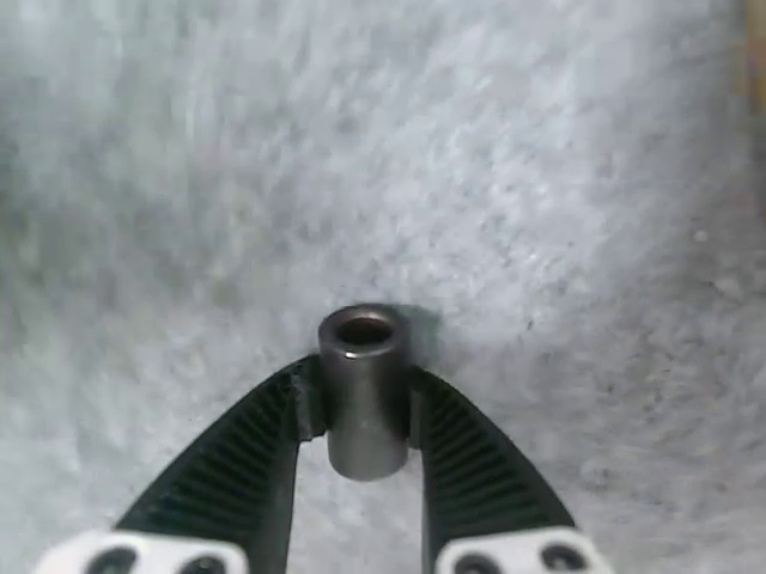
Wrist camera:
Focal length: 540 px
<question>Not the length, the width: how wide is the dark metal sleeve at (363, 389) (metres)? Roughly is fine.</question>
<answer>0.02 metres</answer>
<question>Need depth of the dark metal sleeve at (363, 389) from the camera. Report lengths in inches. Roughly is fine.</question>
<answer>4 inches</answer>
